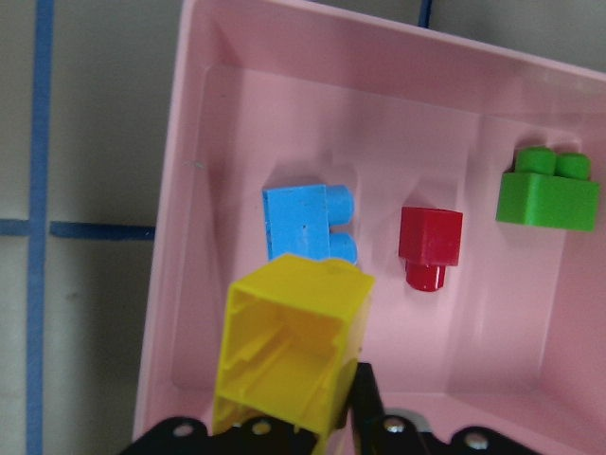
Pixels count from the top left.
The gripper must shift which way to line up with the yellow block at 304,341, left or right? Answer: Left.
